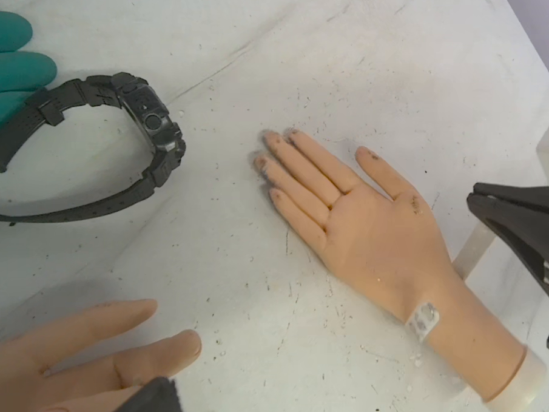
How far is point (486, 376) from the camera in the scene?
0.806 feet

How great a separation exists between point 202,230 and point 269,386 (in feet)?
0.34

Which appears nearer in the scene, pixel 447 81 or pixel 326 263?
pixel 326 263

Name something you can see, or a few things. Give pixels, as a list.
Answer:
- pale strip [469,255]
- black watch [128,139]

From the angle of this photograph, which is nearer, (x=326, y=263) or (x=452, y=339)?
(x=452, y=339)

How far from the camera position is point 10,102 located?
0.893 feet

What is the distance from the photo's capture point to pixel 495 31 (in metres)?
0.52

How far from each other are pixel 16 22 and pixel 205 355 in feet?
0.73

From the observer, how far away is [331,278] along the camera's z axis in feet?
1.02

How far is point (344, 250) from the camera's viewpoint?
0.29 metres

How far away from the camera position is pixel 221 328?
279 millimetres

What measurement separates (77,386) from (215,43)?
0.811 ft

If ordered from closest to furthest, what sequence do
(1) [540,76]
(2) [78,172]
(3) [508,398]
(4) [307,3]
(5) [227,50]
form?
(3) [508,398] → (2) [78,172] → (5) [227,50] → (4) [307,3] → (1) [540,76]

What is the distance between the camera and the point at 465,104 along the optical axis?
435 mm

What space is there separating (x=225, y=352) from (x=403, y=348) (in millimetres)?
128

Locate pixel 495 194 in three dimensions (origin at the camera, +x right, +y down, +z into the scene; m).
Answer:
(0.132, -0.006, 0.221)

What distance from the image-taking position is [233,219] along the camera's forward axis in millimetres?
307

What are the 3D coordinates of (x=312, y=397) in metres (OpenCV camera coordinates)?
(0.027, 0.114, 0.276)
